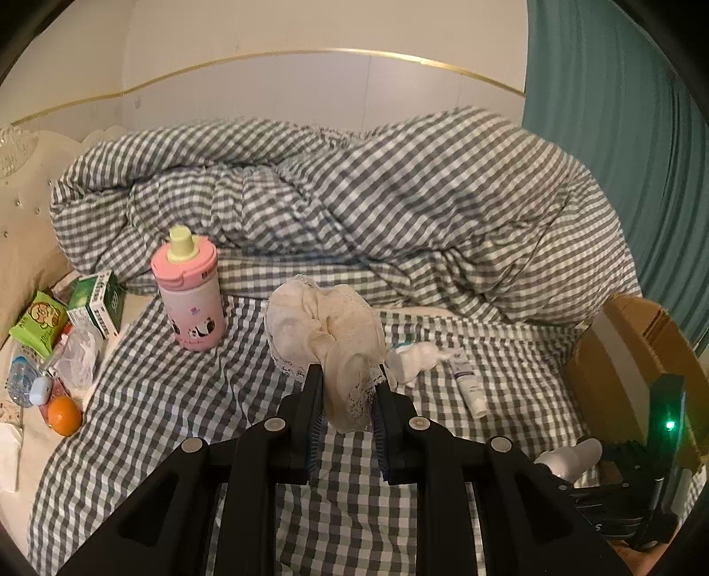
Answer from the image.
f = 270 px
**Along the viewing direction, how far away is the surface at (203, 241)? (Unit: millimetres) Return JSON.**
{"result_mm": 300}

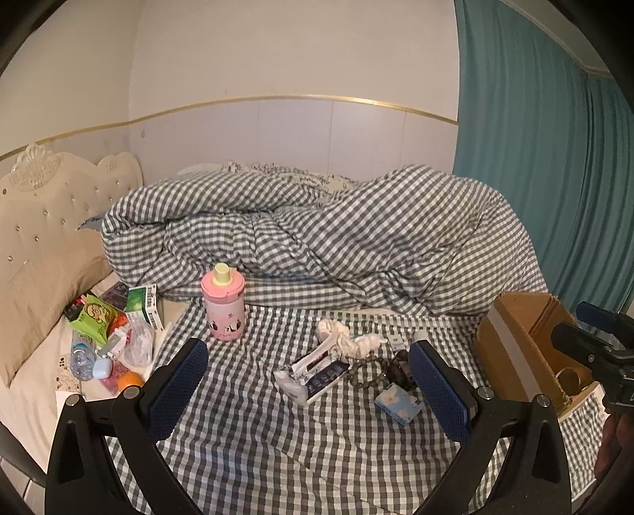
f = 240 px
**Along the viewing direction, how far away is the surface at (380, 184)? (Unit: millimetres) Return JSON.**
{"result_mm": 473}

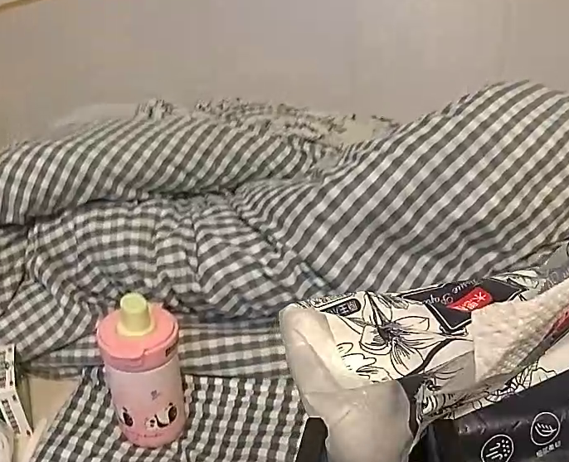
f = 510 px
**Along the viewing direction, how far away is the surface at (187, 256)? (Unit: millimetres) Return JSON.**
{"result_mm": 577}

